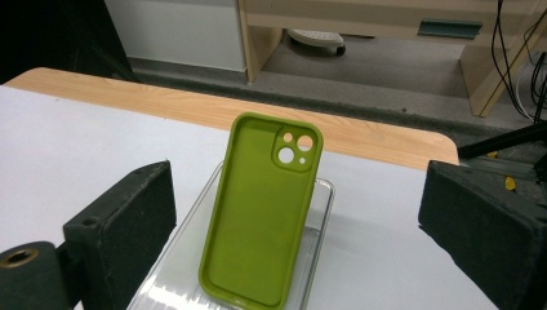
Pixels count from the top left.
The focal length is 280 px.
1. In this image, which is closer: point [132, 220] or point [279, 213]? Tell me briefly.
Point [132, 220] is nearer.
2. quick q: point [533, 134] farther from cam than point [80, 163]?
Yes.
3. What's the z-distance of point [258, 191] from the camera? Tell me briefly.
It's about 23.1 cm away.
4. what is distance of point [298, 132] to the camera
Tell me briefly.
Looks like 22.9 cm.
5. Let me know the depth of point [98, 182]. Tell me briefly.
The depth is 33.0 cm.
